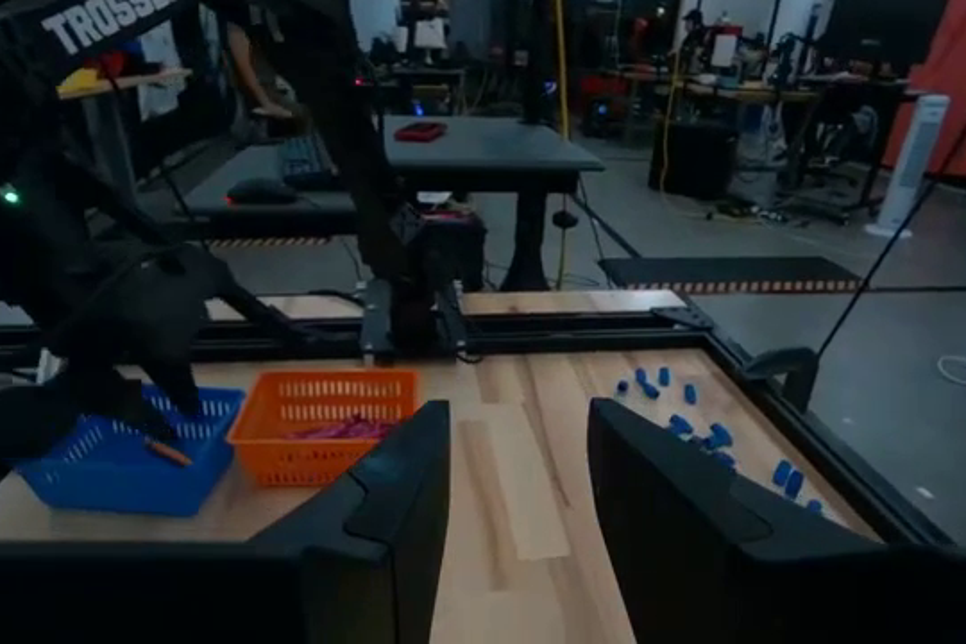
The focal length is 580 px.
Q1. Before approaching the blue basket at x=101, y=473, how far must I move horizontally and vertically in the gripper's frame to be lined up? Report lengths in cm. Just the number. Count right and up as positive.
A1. -28.7, -20.7

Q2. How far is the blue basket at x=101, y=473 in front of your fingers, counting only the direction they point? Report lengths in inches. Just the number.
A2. 10.9

